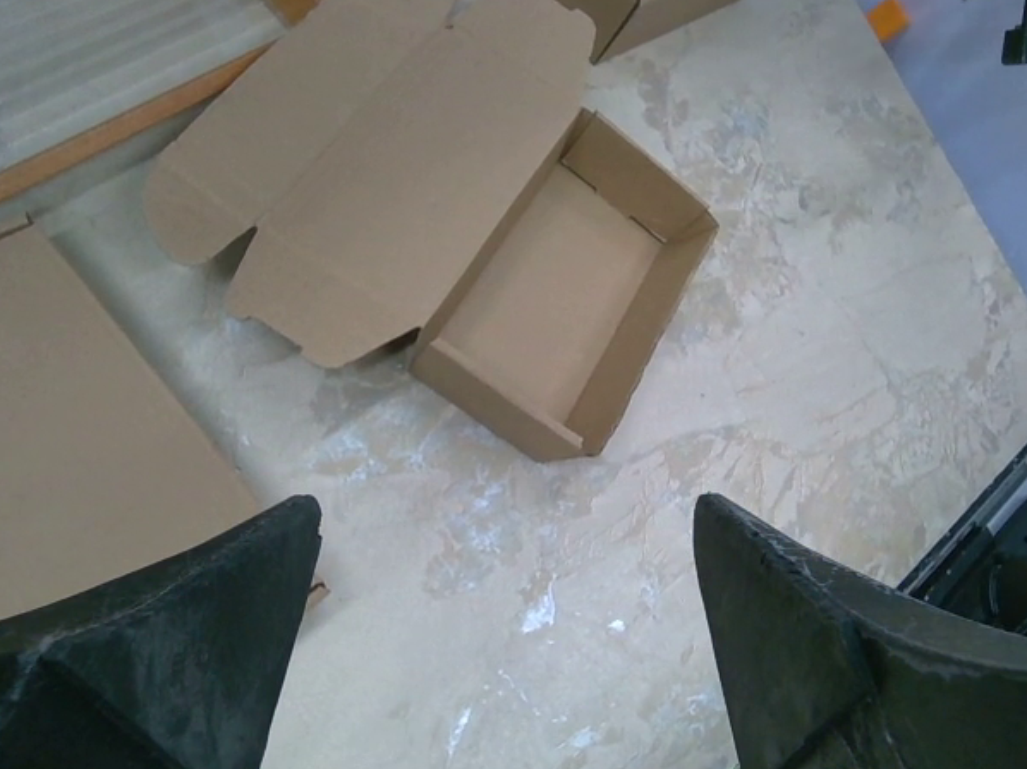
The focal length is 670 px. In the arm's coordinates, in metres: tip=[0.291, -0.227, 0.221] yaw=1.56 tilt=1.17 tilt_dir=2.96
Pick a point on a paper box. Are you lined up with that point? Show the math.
Paper box: pixel (109, 483)
Going straight down, the gripper lands at: (363, 565)
Offset right in the image ≈ -0.107 m
Offset up in the image ≈ 0.027 m
Image right, in the arm's axes = (cos(yaw), sin(yaw)) = (cos(1.56), sin(1.56)) = (0.011, 1.000)
Image up, in the arm's axes = (-sin(yaw), cos(yaw)) = (-1.000, 0.011)
Move = offset right · image right + offset up · image up = -0.107 · (0.011, 1.000) + 0.027 · (-1.000, 0.011) = (-0.028, -0.107) m
Target = tip + move = (0.291, -0.227) + (-0.028, -0.107) = (0.263, -0.334) m
Distance to move = √((-0.028)² + (-0.107)²) = 0.111 m
Lined up (within 0.02 m)? 0.111 ≥ 0.02, so no
